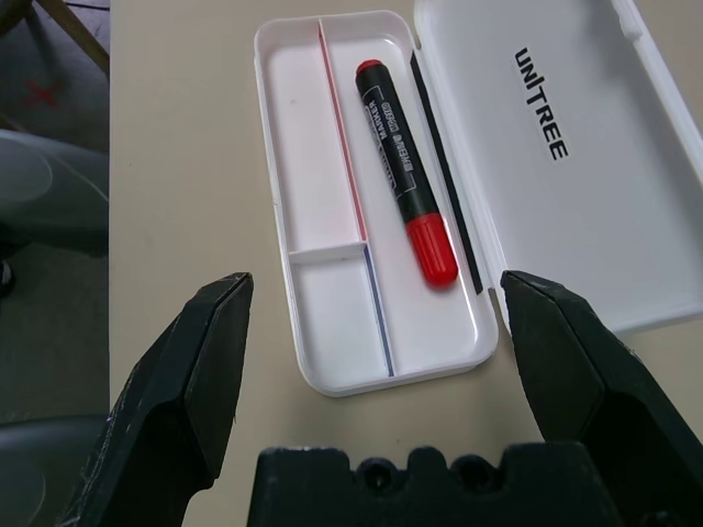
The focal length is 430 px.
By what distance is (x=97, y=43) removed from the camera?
1.133 meters

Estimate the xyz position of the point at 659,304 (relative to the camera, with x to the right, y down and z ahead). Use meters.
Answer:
(0.097, 0.013, 0.132)

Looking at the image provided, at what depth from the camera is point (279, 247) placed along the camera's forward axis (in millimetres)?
204

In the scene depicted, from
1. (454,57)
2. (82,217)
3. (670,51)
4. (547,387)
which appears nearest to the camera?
(547,387)

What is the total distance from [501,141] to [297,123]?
10.1 cm

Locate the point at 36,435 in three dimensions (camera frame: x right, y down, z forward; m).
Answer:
(-0.217, 0.121, 0.302)

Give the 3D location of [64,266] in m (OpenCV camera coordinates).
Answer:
(-0.671, 0.007, 1.029)

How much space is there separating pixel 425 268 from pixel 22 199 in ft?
1.066

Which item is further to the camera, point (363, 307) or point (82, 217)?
point (82, 217)

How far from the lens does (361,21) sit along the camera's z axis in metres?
0.242

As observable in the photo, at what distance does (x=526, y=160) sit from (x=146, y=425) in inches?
6.69

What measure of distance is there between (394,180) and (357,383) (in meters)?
0.095

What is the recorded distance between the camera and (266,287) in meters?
0.198

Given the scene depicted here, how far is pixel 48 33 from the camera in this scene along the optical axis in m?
1.241

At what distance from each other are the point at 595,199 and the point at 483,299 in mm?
61

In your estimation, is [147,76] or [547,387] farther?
[147,76]

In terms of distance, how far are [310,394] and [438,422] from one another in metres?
0.056

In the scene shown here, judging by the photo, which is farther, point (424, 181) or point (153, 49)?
point (153, 49)

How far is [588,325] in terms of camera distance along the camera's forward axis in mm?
88

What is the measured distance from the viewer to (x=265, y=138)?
213mm

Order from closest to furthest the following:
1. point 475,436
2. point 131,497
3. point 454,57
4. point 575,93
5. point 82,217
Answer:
point 131,497
point 575,93
point 475,436
point 454,57
point 82,217

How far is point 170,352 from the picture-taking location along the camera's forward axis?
84 millimetres

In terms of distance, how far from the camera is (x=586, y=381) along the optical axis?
80 millimetres
